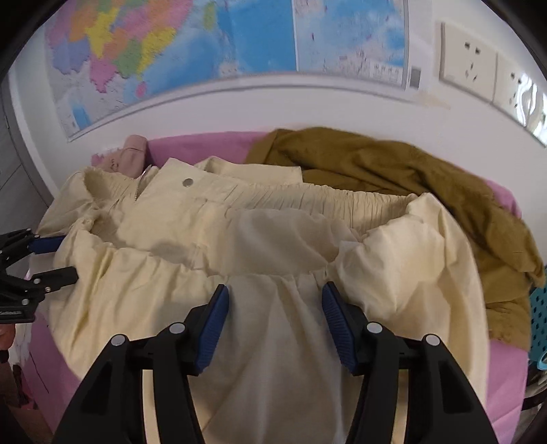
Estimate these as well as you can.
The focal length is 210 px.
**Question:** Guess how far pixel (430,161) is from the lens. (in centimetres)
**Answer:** about 21.7 centimetres

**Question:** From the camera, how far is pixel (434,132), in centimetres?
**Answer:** about 20.7 centimetres

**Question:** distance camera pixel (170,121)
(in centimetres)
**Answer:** about 31.5 centimetres

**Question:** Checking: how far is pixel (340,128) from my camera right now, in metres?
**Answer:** about 0.262 metres

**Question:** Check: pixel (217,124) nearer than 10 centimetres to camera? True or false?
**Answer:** false

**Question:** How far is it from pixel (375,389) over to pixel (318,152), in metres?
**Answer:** about 0.279 metres

